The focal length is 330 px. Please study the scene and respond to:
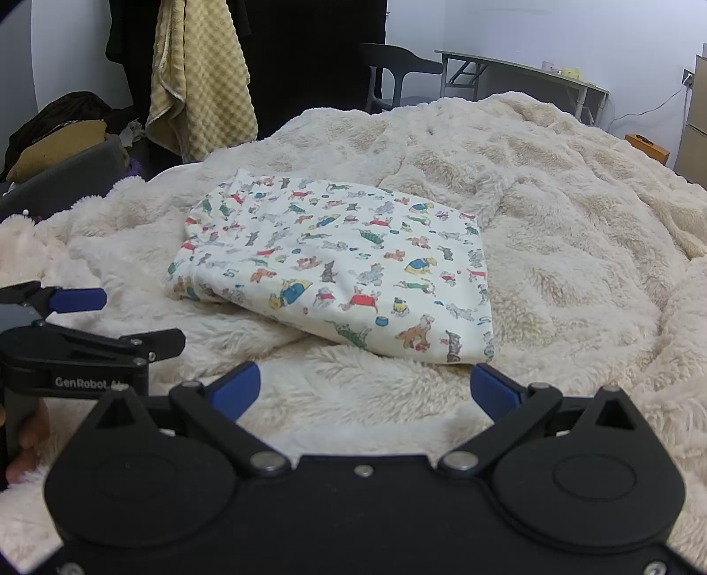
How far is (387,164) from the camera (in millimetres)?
479

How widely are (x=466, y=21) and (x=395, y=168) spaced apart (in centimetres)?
226.1

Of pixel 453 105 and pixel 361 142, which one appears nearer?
pixel 361 142

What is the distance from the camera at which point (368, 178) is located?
456 millimetres

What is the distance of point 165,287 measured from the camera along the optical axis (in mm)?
276

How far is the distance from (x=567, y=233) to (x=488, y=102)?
797 mm

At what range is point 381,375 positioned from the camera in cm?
21.1

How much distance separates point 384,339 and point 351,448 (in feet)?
0.26

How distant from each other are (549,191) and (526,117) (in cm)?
65.8

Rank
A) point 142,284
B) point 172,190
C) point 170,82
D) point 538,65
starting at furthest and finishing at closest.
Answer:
point 538,65 → point 170,82 → point 172,190 → point 142,284

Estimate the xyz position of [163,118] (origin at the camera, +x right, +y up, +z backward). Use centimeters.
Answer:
(-72.3, 61.5, -89.6)

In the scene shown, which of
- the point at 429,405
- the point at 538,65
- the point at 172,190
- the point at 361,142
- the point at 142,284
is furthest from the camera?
the point at 538,65

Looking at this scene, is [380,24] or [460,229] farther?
[380,24]

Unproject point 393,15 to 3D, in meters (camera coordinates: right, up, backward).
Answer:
(0.195, 1.871, -1.651)

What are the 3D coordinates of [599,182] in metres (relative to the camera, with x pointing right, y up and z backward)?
(0.441, 0.203, -0.477)

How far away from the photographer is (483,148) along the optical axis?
563 mm

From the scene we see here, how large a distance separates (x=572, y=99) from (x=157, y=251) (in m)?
1.79

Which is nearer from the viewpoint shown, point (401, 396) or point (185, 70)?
point (401, 396)

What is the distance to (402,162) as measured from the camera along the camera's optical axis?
0.48 meters

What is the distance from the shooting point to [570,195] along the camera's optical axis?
42.2cm

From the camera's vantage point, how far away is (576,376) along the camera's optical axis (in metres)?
0.19

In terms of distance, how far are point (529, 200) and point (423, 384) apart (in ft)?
1.06

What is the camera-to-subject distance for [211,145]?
0.99 meters
